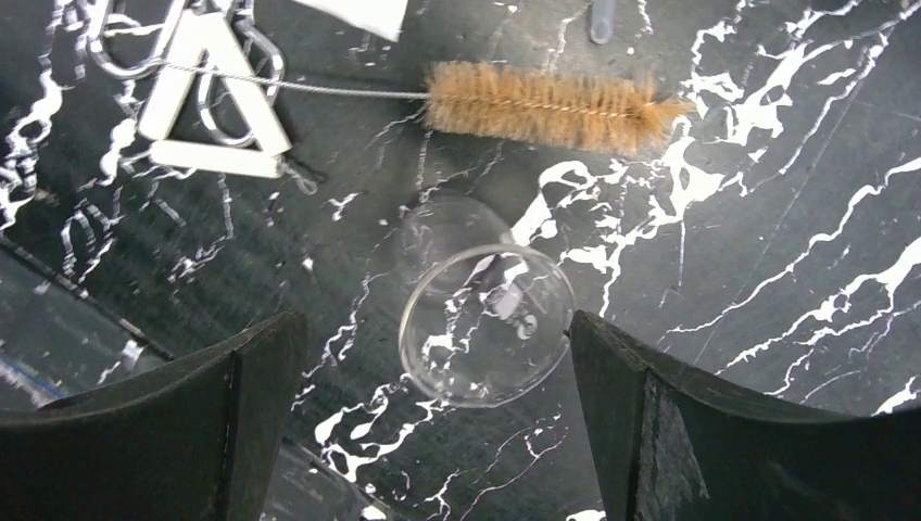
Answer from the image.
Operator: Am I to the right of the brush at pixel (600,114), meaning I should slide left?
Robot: No
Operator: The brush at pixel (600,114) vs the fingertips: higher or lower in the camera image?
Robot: Higher
